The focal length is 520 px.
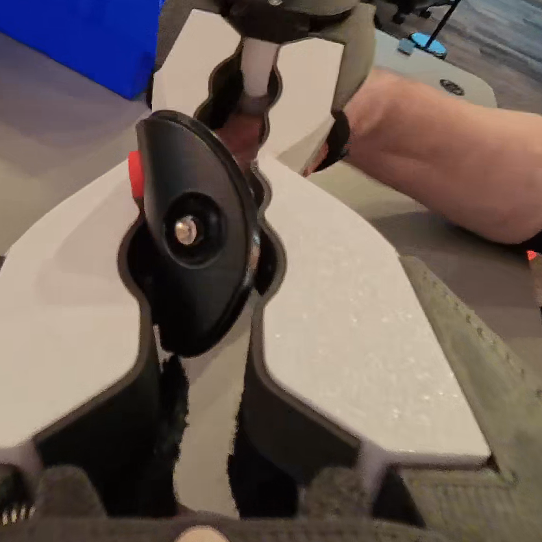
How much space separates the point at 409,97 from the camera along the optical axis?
0.360 m

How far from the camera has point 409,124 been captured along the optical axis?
366 mm

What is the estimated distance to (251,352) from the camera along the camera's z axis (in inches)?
3.04

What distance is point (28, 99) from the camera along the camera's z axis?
1.148 feet

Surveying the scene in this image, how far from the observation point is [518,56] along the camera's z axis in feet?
11.659

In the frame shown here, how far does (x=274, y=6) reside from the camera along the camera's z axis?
8.77 inches

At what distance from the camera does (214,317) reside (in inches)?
3.44

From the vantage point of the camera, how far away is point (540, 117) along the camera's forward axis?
1.392 feet

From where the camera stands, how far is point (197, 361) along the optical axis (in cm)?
28.9
